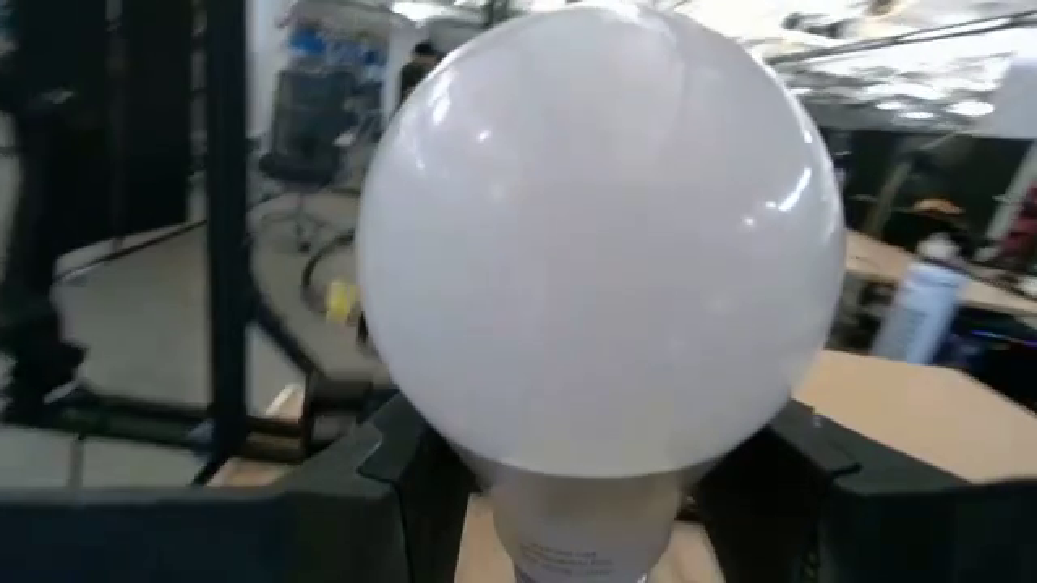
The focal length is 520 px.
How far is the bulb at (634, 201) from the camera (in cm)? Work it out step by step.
True size ≈ 5.4 cm
Edges: (448, 441), (749, 54)
Size in pixels = √((749 - 448)² + (441 - 54)²) = 490 px
Distance = focal length × true size / size in pixels = 520 × 5.4 / 490 = 5.7 cm
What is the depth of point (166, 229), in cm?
336.7
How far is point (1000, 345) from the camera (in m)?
2.423
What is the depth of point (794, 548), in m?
0.063
